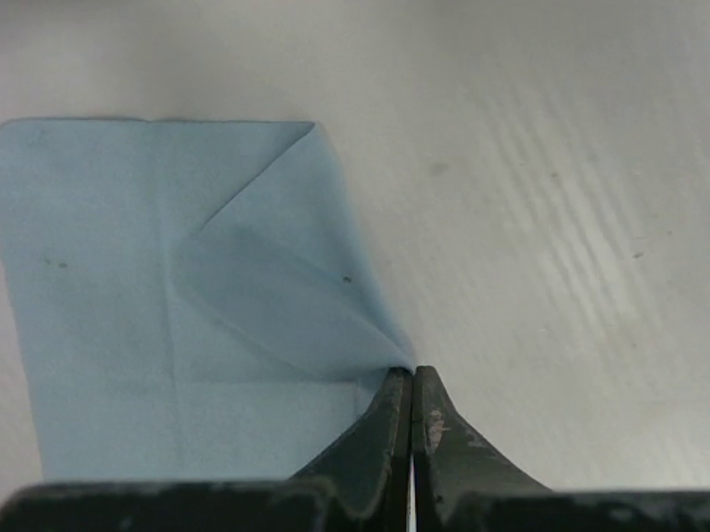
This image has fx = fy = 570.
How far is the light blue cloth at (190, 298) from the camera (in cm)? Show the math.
Physical size ~ 9.6 cm
Edges: (12, 300), (379, 297)
Size in pixels = sqrt((379 - 12)**2 + (300 - 297)**2) = 367 px
Distance from the camera = focal length * physical size / size in pixels = 570 * 9.6 / 367 = 14.9 cm
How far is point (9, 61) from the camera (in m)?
0.13
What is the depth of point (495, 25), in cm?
13.5
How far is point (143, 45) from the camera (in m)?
0.13
